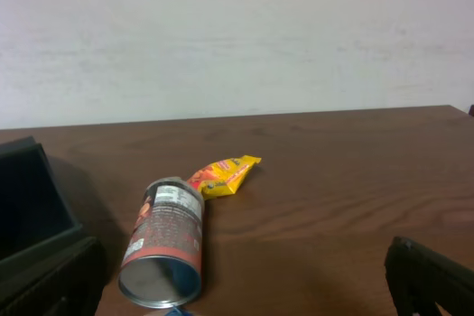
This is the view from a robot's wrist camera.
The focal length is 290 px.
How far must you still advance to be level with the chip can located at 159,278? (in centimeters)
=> 9.8
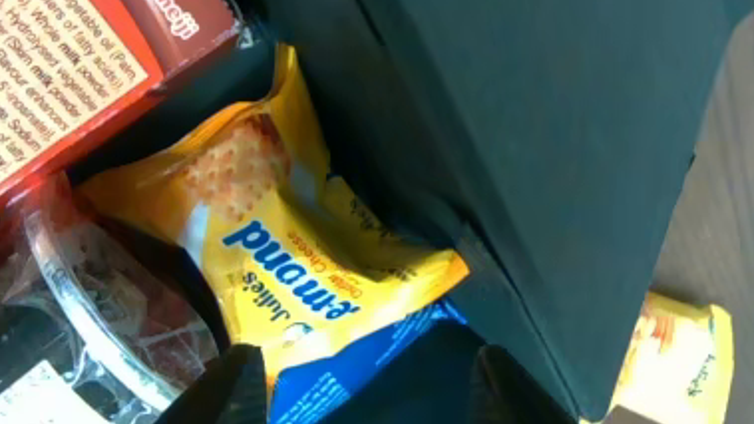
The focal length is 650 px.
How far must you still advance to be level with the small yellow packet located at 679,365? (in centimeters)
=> 14.0
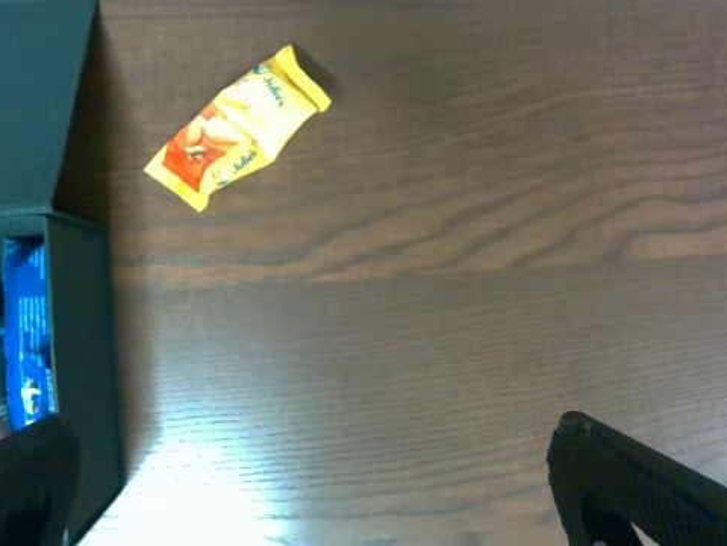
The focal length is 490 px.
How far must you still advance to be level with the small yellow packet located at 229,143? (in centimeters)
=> 25.3
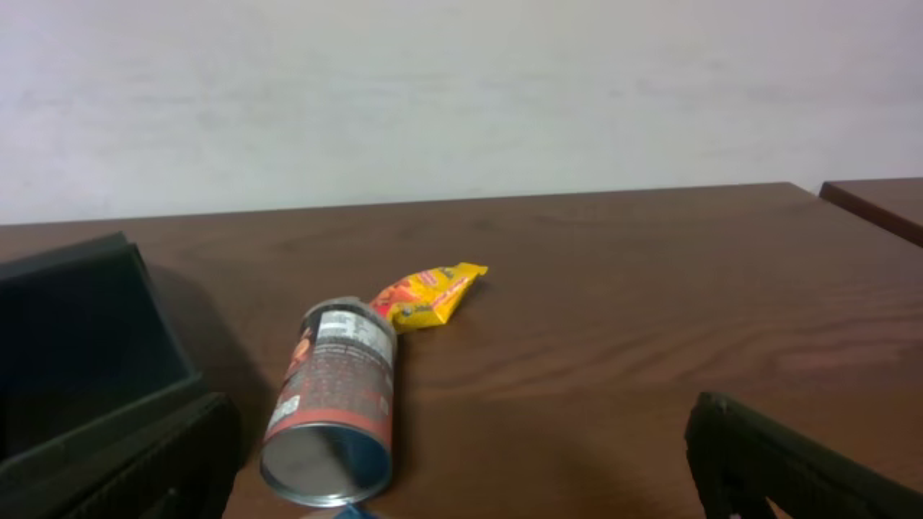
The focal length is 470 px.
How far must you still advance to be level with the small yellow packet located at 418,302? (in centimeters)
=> 25.5
